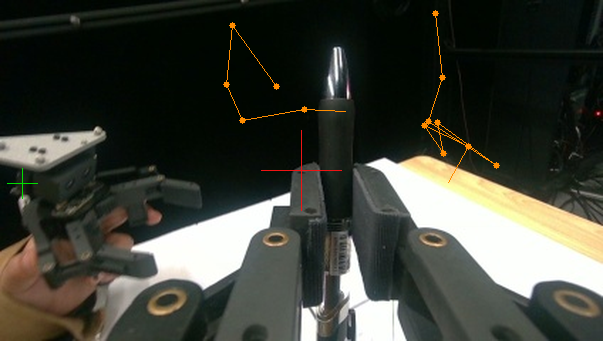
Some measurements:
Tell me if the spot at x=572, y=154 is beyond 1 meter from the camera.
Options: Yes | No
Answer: Yes
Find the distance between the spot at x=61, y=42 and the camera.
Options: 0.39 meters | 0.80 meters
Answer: 0.80 meters
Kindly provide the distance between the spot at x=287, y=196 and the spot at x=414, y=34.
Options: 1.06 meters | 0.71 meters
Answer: 1.06 meters
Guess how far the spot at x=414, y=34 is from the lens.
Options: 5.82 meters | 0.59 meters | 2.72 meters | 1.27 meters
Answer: 1.27 meters
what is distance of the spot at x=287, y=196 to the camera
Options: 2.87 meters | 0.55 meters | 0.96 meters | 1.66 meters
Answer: 0.55 meters
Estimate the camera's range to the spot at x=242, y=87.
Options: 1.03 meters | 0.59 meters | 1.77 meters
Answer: 1.03 meters
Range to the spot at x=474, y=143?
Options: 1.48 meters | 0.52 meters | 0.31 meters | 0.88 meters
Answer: 1.48 meters
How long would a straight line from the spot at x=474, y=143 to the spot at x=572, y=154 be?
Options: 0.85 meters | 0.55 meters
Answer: 0.55 meters
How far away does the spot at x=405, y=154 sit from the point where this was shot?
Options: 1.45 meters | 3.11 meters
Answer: 1.45 meters
